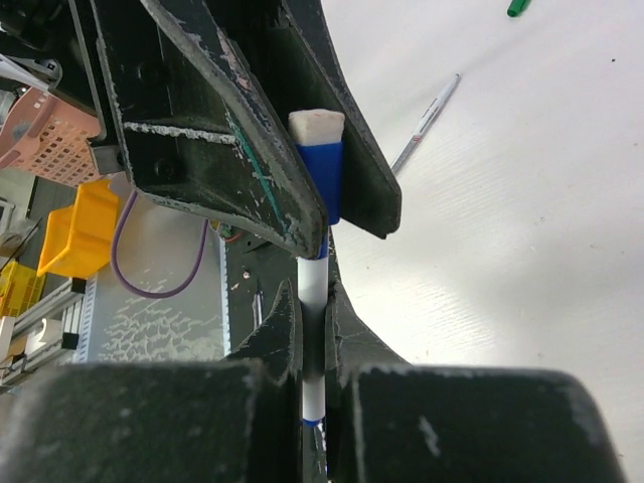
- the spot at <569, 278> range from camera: 11 inches
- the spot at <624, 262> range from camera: 11 inches
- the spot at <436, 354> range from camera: 13 inches
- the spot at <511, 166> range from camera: 13 inches
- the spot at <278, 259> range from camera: 18 inches
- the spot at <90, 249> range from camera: 27 inches
